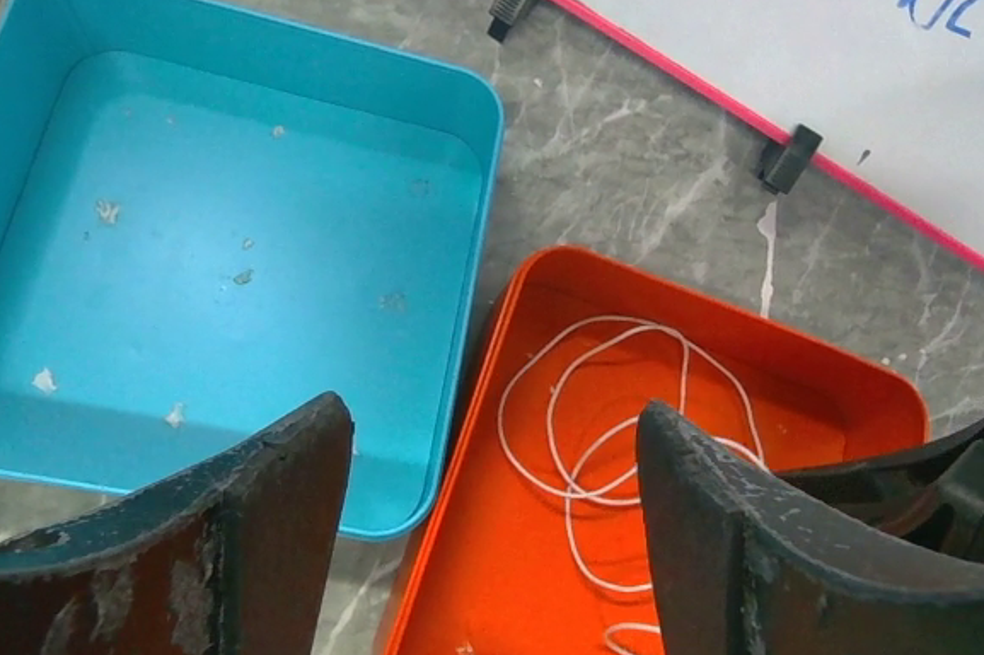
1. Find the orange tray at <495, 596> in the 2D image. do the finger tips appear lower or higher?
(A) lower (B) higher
(B) higher
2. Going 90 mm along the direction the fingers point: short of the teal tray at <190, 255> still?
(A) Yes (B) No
(A) Yes
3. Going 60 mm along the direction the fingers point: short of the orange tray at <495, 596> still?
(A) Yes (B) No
(B) No
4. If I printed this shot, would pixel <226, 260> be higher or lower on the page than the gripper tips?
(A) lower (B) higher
(B) higher
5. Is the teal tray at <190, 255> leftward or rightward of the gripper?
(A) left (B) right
(A) left
